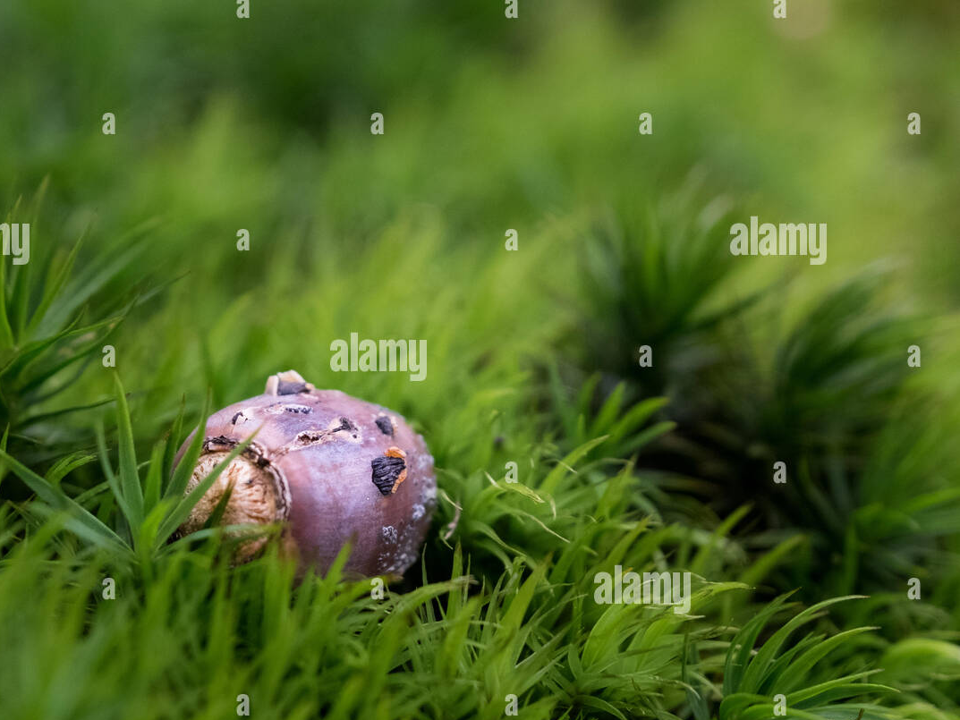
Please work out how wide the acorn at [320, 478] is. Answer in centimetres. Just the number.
1.4
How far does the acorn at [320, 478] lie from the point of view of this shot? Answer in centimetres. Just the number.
9.7
